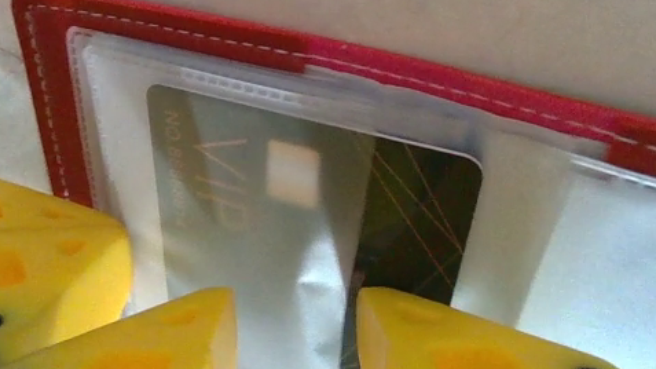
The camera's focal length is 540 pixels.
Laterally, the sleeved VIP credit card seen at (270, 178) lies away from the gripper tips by 0.005 m to the left.
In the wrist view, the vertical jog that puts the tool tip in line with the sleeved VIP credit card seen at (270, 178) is 0.020 m up.
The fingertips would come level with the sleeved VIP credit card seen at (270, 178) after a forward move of 0.011 m.
